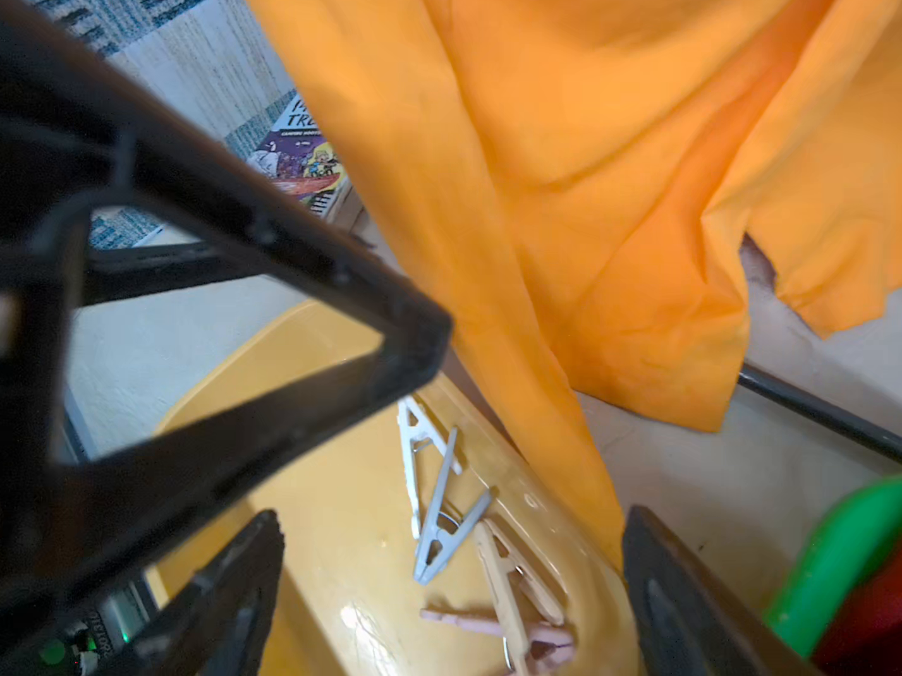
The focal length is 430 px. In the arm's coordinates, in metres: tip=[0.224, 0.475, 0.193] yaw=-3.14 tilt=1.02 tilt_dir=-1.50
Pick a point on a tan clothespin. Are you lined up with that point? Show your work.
Tan clothespin: pixel (506, 563)
Where the gripper would land if lowered vertically: (487, 563)
Offset right in the image ~ 0.010 m
Offset up in the image ~ 0.000 m
Image right, in the arm's axes = (cos(yaw), sin(yaw)) = (cos(-3.14), sin(-3.14)) = (-1.000, -0.002)
Image up, in the arm's axes = (-sin(yaw), cos(yaw)) = (0.002, -1.000)
Move = offset right * image right + offset up * image up = 0.010 * (-1.000, -0.002) + 0.000 * (0.002, -1.000) = (-0.010, 0.000) m
New position = tip + move = (0.224, 0.475) + (-0.010, 0.000) = (0.214, 0.475) m
Distance to move = sqrt((-0.010)**2 + 0.000**2) = 0.010 m
Lined up (within 0.02 m)? 0.010 < 0.02, so yes
